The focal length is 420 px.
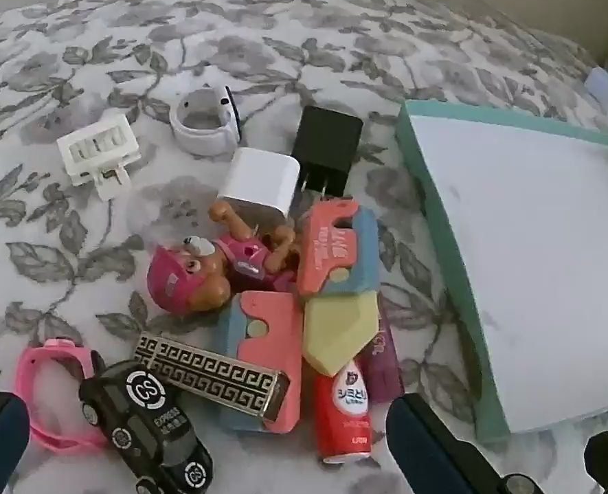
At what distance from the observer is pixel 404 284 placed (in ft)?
0.809

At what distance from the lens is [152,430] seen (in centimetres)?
15.2

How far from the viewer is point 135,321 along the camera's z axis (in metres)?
0.212

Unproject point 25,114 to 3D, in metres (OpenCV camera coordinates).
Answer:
(-0.236, -0.123, 0.298)

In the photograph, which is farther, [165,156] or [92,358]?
[165,156]

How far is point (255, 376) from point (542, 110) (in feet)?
1.323

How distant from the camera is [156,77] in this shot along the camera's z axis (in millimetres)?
324

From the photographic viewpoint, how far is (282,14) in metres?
0.415

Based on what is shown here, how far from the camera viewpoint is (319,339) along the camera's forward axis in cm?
18.5

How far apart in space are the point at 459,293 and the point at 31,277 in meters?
0.252

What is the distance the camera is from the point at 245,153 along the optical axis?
0.253 m

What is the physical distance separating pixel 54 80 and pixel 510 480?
0.430m

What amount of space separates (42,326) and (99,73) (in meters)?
0.251

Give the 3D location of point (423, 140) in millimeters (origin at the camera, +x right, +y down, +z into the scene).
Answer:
(95, -82, 313)

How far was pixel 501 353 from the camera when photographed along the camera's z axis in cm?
22.6

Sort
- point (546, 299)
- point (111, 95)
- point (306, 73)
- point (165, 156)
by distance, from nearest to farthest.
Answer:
point (546, 299)
point (165, 156)
point (111, 95)
point (306, 73)

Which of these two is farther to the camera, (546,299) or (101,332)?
(546,299)

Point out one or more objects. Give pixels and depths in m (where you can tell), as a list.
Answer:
- white watch [208, 120]
- red tube [342, 412]: 0.181 m
- black-and-gold patterned bar [215, 378]: 0.169 m
- black charger [328, 141]: 0.268 m
- black toy car [150, 433]: 0.151 m
- white charger [260, 182]: 0.242 m
